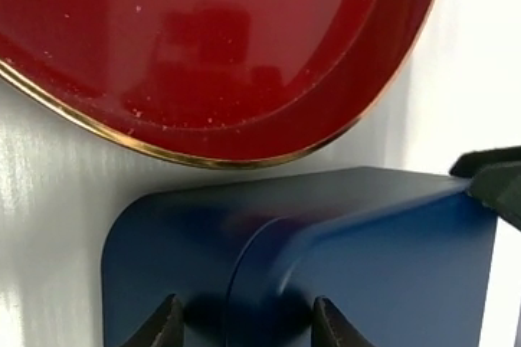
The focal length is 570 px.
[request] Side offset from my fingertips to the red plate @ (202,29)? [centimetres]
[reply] Left 1.3 centimeters
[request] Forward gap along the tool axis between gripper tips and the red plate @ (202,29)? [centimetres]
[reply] 8.1 centimeters
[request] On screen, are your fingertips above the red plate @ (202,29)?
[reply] No
